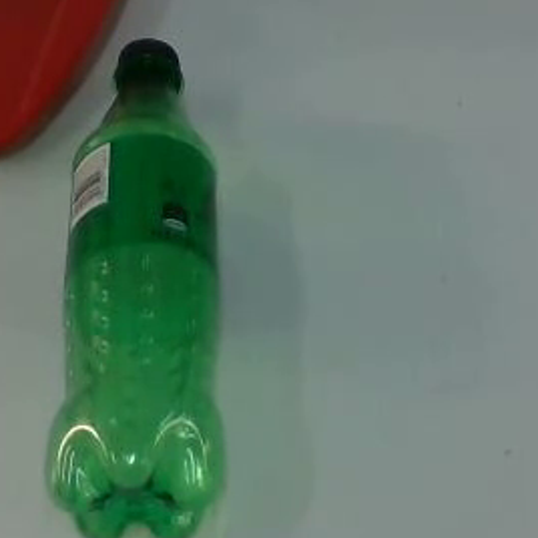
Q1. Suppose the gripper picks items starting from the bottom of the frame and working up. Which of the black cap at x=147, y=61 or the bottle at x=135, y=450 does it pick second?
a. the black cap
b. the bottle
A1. a

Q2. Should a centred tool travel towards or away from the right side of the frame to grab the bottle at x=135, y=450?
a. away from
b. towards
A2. a

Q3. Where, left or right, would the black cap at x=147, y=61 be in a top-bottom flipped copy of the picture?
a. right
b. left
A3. b

